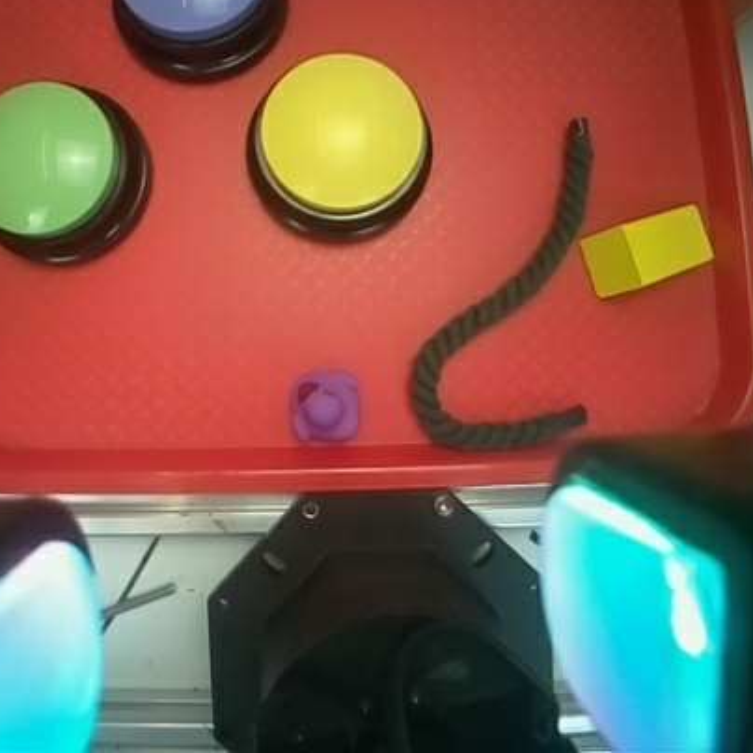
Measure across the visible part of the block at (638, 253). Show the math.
Real size ≈ 6.5 cm
Edges: (588, 271), (707, 231)
Size in the image = √((707 − 588)² + (271 − 231)²) = 126 px
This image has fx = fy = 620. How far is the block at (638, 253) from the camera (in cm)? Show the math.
Distance = focal length × real size ÷ size in the image = 620 × 6.5 ÷ 126 = 32.0 cm
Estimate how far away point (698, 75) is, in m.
0.32
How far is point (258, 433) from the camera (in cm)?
30.1
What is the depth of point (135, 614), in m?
0.30
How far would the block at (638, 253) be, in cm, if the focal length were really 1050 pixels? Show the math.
Distance = focal length × real size ÷ size in the image = 1050 × 6.5 ÷ 126 = 54.2 cm
